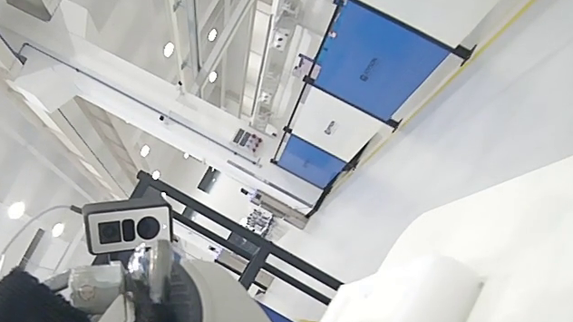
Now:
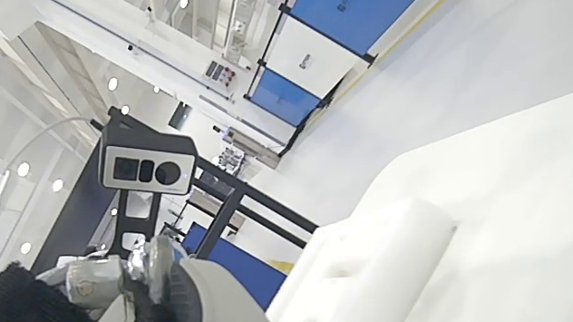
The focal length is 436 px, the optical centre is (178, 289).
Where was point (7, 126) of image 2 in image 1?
[45, 190]
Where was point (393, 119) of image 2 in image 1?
[419, 180]
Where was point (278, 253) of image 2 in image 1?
[305, 311]
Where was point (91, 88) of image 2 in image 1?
[124, 155]
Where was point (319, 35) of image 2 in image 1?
[343, 103]
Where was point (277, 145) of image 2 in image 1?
[305, 206]
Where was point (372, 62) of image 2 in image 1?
[396, 126]
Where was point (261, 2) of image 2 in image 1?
[286, 74]
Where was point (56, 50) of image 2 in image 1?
[93, 121]
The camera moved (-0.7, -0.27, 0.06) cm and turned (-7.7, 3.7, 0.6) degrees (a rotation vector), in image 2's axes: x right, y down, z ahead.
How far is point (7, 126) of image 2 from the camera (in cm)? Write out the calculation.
In image 1: (45, 190)
Lens distortion: small
Corrected for the turn = (45, 190) rotated by (7.7, -3.7, -0.6) degrees = (6, 125)
Disparity in x = 6 - 7 = -1 px, too small to triangulate
Depth by eye ~ 517.7 cm
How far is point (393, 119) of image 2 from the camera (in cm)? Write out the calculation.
In image 1: (419, 180)
Lens distortion: small
Corrected for the turn = (419, 180) rotated by (7.7, -3.7, -0.6) degrees = (391, 118)
Disparity in x = 391 - 393 = -2 px, too small to triangulate
Depth by eye ~ 251.8 cm
